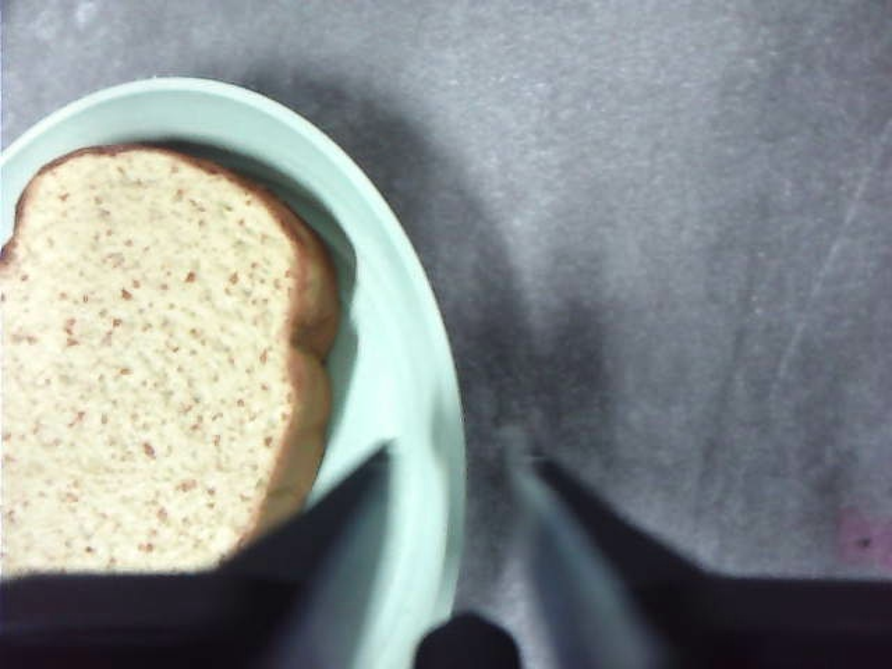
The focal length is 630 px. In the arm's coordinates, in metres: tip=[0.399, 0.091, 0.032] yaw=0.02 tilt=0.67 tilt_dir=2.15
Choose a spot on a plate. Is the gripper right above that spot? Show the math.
Plate: pixel (392, 368)
Where the gripper would land: (484, 454)
Gap right in the picture ≈ -0.023 m
Gap up in the picture ≈ 0.021 m
Picture right, in the arm's axes = (cos(yaw), sin(yaw)) = (cos(0.02), sin(0.02)) = (1.000, 0.020)
Picture up, in the arm's axes = (-sin(yaw), cos(yaw)) = (-0.020, 1.000)
Move = gap right · picture right + gap up · picture up = -0.023 · (1.000, 0.020) + 0.021 · (-0.020, 1.000) = (-0.023, 0.021) m
Goal = tip + move = (0.399, 0.091) + (-0.023, 0.021) = (0.376, 0.112) m
Distance to move = √((-0.023)² + 0.021²) = 0.031 m
Lined up (within 0.02 m)? 0.031 ≥ 0.02, so no
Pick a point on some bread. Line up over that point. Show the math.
Bread: pixel (169, 298)
Where the gripper would land: (484, 454)
Gap right in the picture ≈ -0.077 m
Gap up in the picture ≈ 0.039 m
Picture right, in the arm's axes = (cos(yaw), sin(yaw)) = (cos(0.02), sin(0.02)) = (1.000, 0.020)
Picture up, in the arm's axes = (-sin(yaw), cos(yaw)) = (-0.020, 1.000)
Move = gap right · picture right + gap up · picture up = -0.077 · (1.000, 0.020) + 0.039 · (-0.020, 1.000) = (-0.078, 0.037) m
Goal = tip + move = (0.399, 0.091) + (-0.078, 0.037) = (0.321, 0.128) m
Distance to move = √((-0.078)² + 0.037²) = 0.086 m
Lined up before moving (within 0.02 m)? 0.086 ≥ 0.02, so no
